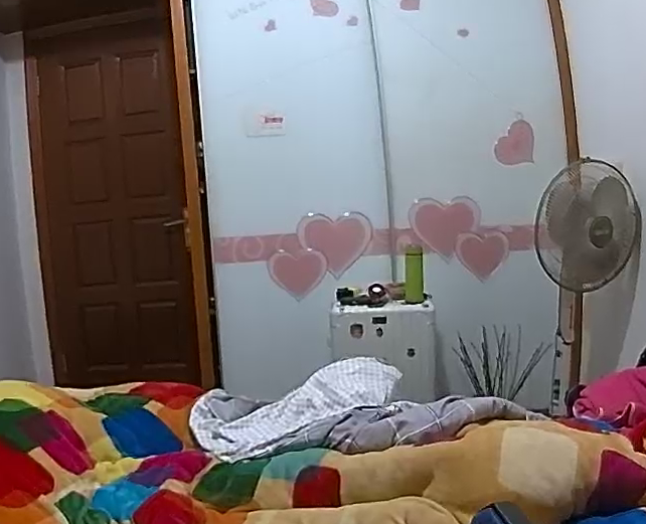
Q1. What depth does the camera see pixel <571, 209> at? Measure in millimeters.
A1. ~1865 mm

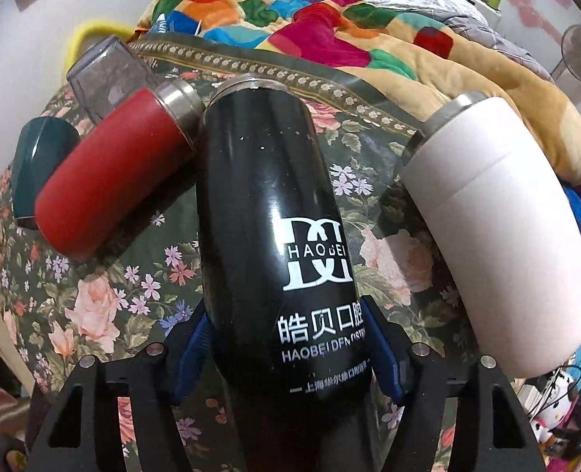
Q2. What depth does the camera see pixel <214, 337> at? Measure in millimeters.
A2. ~82 mm

